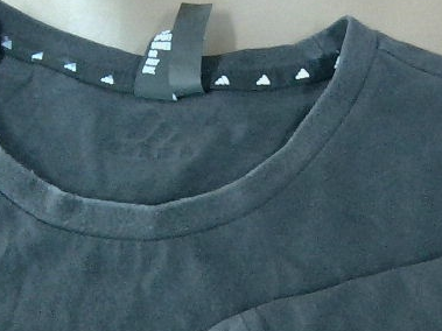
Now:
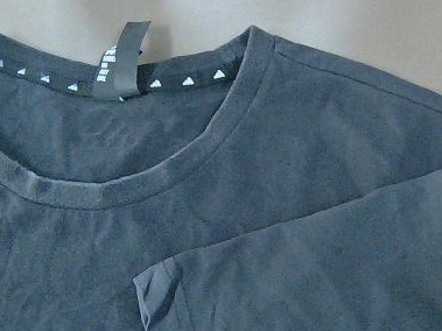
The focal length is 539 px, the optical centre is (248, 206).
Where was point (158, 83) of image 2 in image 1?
[225, 80]
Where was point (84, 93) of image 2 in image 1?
[123, 88]
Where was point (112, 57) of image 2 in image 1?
[165, 44]
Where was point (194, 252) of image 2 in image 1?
[284, 303]
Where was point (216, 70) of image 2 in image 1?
[299, 68]
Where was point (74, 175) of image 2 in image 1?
[110, 193]
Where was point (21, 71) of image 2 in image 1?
[37, 56]
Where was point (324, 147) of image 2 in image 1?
out of view
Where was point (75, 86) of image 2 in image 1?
[110, 79]
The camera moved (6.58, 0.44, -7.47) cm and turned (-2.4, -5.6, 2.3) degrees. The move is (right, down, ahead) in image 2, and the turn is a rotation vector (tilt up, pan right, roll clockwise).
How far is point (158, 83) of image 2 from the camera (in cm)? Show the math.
Match in image 1: (225, 80)
Lens distortion: small
Corrected for the turn = (225, 80) rotated by (2.4, 5.6, -2.3) degrees = (272, 56)
Disparity in x = 272 - 158 = 114 px
Pixels from centre = 272 - 248 = 24 px
Depth = (focal length * move right - pixels from centre * move ahead) / disparity = (539 * 6.58 - 24 * (-7.47)) / 114 = (3546.62 - (-179.28)) / 114 = 3725.9 / 114 = 32.7 cm
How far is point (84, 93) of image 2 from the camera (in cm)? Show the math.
Match in image 1: (123, 88)
Lens distortion: small
Corrected for the turn = (123, 88) rotated by (2.4, 5.6, -2.3) degrees = (171, 71)
Disparity in x = 171 - 84 = 87 px
Pixels from centre = 171 - 248 = -77 px
Depth = (focal length * move right - pixels from centre * move ahead) / disparity = (539 * 6.58 - (-77) * (-7.47)) / 87 = (3546.62 - 575.19) / 87 = 2971.43 / 87 = 34.2 cm
